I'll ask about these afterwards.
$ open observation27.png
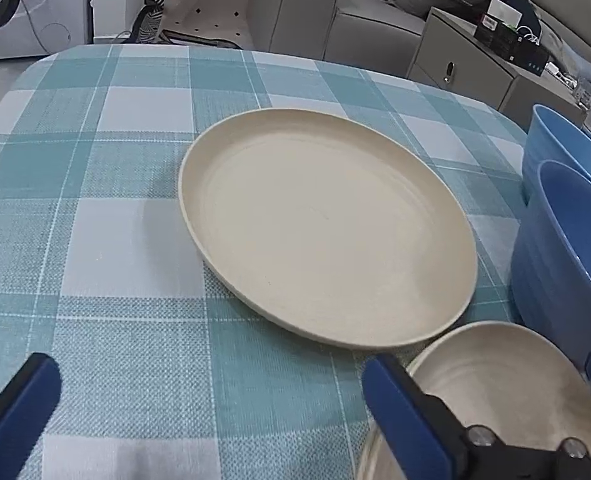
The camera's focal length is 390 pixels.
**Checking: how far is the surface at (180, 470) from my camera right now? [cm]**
Around 13.2 cm

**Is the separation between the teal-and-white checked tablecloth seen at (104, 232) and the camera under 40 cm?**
Yes

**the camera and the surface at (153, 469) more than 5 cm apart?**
Yes

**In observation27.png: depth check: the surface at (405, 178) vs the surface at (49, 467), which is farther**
The surface at (405, 178)

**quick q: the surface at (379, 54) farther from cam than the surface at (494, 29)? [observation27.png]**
Yes

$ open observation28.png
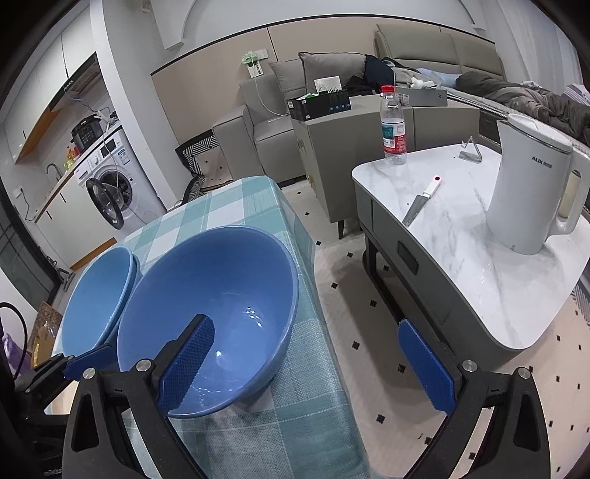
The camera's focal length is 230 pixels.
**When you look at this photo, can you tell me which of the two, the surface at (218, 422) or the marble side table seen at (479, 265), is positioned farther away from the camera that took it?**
The marble side table seen at (479, 265)

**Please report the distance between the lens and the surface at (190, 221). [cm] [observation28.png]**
Around 41.9 cm

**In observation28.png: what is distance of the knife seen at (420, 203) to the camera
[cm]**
Around 41.7 cm

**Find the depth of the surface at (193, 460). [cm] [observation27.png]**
Around 13.7 cm

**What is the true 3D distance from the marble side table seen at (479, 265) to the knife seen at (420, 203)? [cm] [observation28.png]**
Around 18.6 cm

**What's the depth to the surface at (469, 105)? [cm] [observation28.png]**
Around 56.5 cm

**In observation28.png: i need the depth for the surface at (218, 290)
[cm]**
Around 21.7 cm

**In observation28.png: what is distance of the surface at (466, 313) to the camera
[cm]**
Around 26.2 cm

